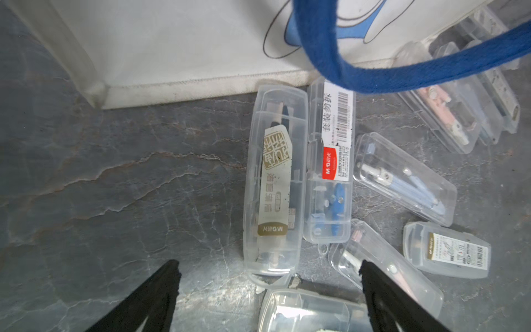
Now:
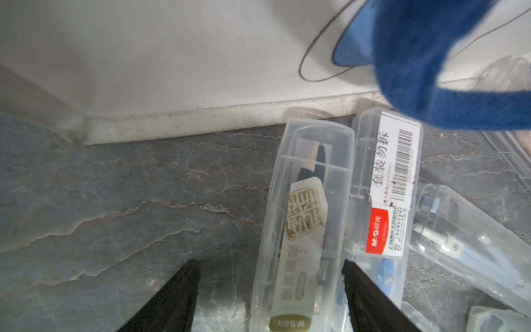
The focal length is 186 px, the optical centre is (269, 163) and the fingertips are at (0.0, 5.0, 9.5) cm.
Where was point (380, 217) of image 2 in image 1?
[330, 153]
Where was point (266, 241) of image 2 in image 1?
[250, 172]
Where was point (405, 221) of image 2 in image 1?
[348, 156]
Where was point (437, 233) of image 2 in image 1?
[373, 167]
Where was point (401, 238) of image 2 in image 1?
[346, 168]
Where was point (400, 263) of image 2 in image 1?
[347, 186]
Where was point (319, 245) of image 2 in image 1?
[288, 172]
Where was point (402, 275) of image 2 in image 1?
[350, 196]
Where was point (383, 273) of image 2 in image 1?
[336, 194]
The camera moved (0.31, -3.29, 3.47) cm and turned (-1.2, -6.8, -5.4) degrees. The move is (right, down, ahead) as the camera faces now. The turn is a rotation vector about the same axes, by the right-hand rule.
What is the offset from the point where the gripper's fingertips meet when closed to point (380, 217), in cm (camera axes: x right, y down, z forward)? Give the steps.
Match in image 1: (330, 153)
Lens distortion: small
Corrected for the turn = (330, 153) rotated by (1.2, 6.8, 5.4) degrees = (357, 156)
Parallax in y = 156 - 217 = -61 px
Pixels from centre = 156 - 163 = -7 px
Depth = (focal length × move down - pixels from centre × move ahead) / parallax = (186 × (-3.29) - (-7) × 3.47) / (-61) = (-611.94 - (-24.29)) / (-61) = -587.65 / (-61) = 9.6 cm
Right of the camera ≈ 5.7 cm
Down from the camera ≈ 2.6 cm
From the fingertips = (right, down, depth) - fingertips = (5.7, 2.6, 9.6) - (0.0, 5.0, 9.5) = (5.7, -2.4, 0.1) cm
Would closing now pinch that exact spot? no
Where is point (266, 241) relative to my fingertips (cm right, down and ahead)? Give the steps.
Match in image 1: (250, 172)
Lens distortion: small
Corrected for the turn = (250, 172) rotated by (1.2, 6.8, 5.4) degrees = (272, 167)
Parallax in y = 167 - 241 = -74 px
Pixels from centre = 167 - 163 = 4 px
Depth = (focal length × move down - pixels from centre × move ahead) / parallax = (186 × (-3.29) - 4 × 3.47) / (-74) = (-611.94 - 13.88) / (-74) = -625.82 / (-74) = 8.5 cm
Right of the camera ≈ -0.1 cm
Down from the camera ≈ 3.3 cm
From the fingertips = (right, down, depth) - fingertips = (-0.1, 3.3, 8.5) - (0.0, 5.0, 9.5) = (-0.1, -1.7, -1.0) cm
Would closing now pinch that exact spot? no
